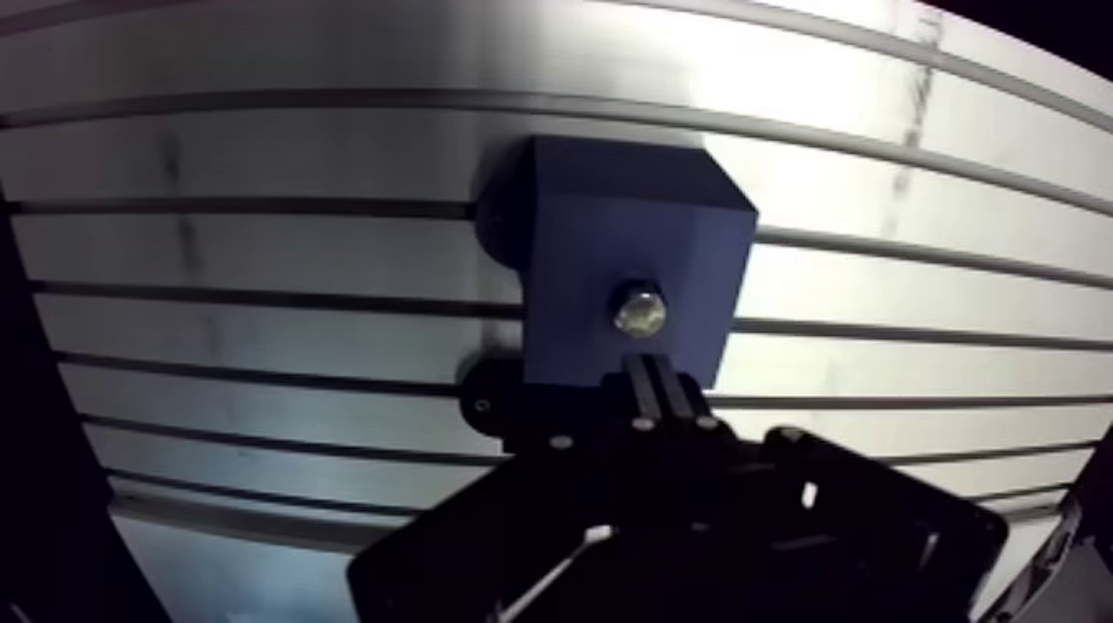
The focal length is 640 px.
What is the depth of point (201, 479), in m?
0.366
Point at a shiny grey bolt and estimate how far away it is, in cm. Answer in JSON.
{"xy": [640, 313], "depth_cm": 21.2}
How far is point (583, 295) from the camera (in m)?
0.217
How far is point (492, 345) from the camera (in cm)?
31.3
